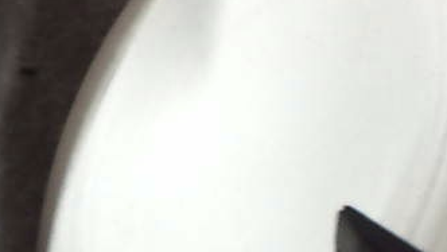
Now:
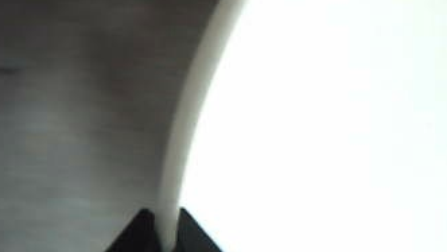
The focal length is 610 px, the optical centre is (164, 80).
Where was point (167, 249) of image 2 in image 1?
on the gripper
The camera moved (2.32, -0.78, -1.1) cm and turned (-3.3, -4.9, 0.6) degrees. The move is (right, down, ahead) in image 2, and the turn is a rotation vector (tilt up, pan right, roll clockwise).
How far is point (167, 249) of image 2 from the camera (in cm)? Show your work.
Match in image 1: it moves with the camera, so can't triangulate
Depth ~ 10.4 cm
